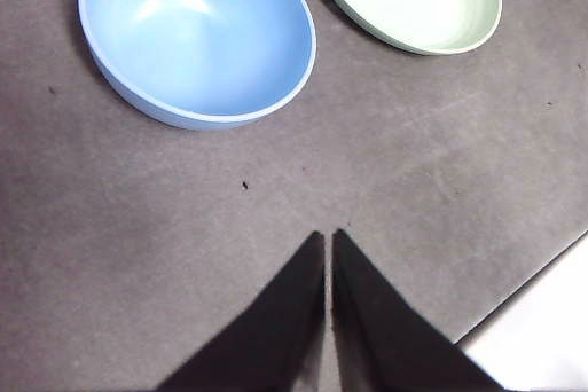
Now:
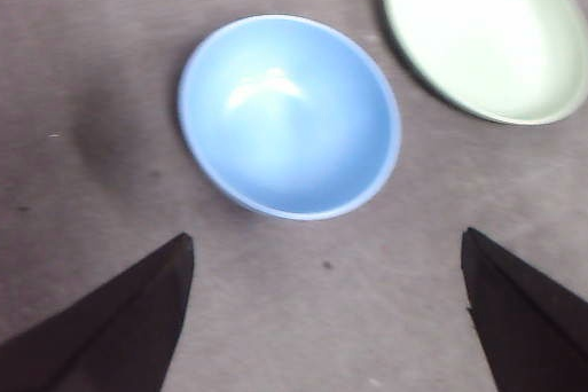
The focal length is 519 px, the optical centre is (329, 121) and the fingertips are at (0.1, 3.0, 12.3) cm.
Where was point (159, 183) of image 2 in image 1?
[58, 101]
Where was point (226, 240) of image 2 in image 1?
[133, 159]
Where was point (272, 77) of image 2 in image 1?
out of view
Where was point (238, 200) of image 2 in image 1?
[145, 101]
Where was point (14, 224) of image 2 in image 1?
out of view
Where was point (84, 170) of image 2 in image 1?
out of view
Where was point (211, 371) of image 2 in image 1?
[117, 289]
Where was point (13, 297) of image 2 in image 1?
out of view
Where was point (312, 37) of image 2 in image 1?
out of view
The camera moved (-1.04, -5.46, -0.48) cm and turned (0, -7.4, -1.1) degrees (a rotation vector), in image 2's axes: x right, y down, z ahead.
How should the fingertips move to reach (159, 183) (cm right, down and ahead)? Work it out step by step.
Same point in image 1: (58, 101)
Lens distortion: small
Without the rotation = (58, 101) rotated by (0, 7.4, 1.1) degrees = (139, 98)
Disparity in y = 98 - 183 = -85 px
Pixels from centre = 98 - 121 = -23 px
Depth = (focal length * move down - pixels from centre * move ahead) / disparity = (519 * (-5.46) - (-23) * (-0.48)) / (-85) = (-2833.74 - 11.04) / (-85) = -2844.78 / (-85) = 33.5 cm
Right of the camera = (x - centre x) * depth / focal length = (159 - 329) * 33.5 / 519 = -11.0 cm
Down from the camera = (y - centre y) * depth / focal length = (183 - 121) * 33.5 / 519 = 4.0 cm
From the fingertips = (right, down, depth) - fingertips = (-11.0, 4.0, 33.5) - (0.1, 3.0, 12.3) = (-11.1, 1.0, 21.2) cm
Between the fingers? no
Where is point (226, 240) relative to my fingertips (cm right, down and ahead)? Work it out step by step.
Same point in image 1: (133, 159)
Lens distortion: small
Without the rotation = (133, 159) rotated by (0, 7.4, 1.1) degrees = (206, 155)
Disparity in y = 155 - 240 = -85 px
Pixels from centre = 155 - 121 = 34 px
Depth = (focal length * move down - pixels from centre * move ahead) / disparity = (519 * (-5.46) - 34 * (-0.48)) / (-85) = (-2833.74 - (-16.32)) / (-85) = -2817.42 / (-85) = 33.1 cm
Right of the camera = (x - centre x) * depth / focal length = (226 - 329) * 33.1 / 519 = -6.6 cm
Down from the camera = (y - centre y) * depth / focal length = (240 - 121) * 33.1 / 519 = 7.6 cm
From the fingertips = (right, down, depth) - fingertips = (-6.6, 7.6, 33.1) - (0.1, 3.0, 12.3) = (-6.7, 4.6, 20.8) cm
Between the fingers? no
